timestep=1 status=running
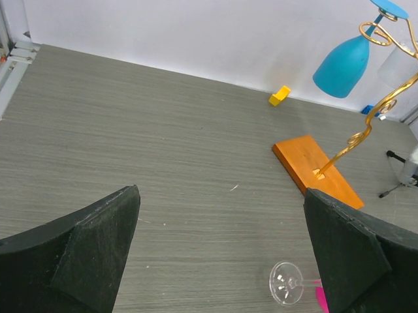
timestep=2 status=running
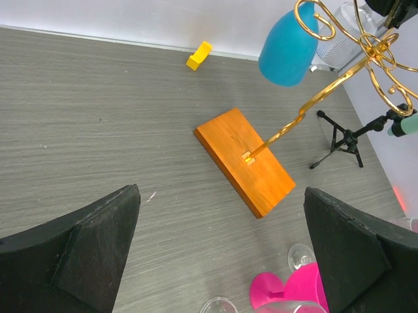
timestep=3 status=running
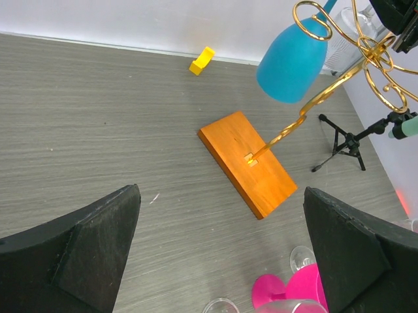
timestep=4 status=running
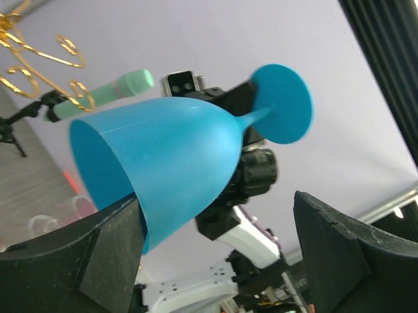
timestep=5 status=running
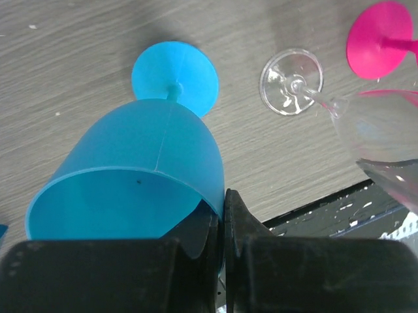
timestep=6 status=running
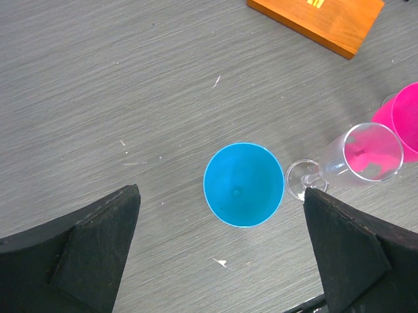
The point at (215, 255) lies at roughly 0.425 m from the camera.
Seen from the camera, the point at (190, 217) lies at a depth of 0.438 m.
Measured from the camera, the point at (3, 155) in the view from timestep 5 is 0.277 m away.
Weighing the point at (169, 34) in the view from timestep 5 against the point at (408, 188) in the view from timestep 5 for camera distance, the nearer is the point at (408, 188) in the view from timestep 5.
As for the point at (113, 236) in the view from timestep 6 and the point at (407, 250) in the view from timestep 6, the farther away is the point at (113, 236) in the view from timestep 6.
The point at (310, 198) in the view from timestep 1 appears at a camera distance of 0.135 m.
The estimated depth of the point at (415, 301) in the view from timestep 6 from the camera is 0.061 m.
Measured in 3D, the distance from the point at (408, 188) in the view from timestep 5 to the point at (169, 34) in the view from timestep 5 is 0.219 m.
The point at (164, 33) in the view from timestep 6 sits 0.507 m from the camera.
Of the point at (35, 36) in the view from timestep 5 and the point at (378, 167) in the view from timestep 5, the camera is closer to the point at (378, 167) in the view from timestep 5.
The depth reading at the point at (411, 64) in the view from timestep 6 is 0.471 m.
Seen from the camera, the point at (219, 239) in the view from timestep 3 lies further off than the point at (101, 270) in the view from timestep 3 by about 0.386 m.
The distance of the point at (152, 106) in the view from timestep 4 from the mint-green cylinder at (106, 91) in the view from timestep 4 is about 0.430 m.
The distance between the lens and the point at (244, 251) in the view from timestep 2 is 0.499 m.
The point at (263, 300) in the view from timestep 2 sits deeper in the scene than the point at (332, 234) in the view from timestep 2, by 0.365 m.
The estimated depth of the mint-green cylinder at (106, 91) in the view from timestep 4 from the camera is 0.547 m.
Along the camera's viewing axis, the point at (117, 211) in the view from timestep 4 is 0.108 m out.
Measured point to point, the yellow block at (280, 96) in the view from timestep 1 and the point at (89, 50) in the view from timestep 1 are 0.494 m apart.
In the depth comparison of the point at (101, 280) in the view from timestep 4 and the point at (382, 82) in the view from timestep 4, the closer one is the point at (101, 280) in the view from timestep 4.
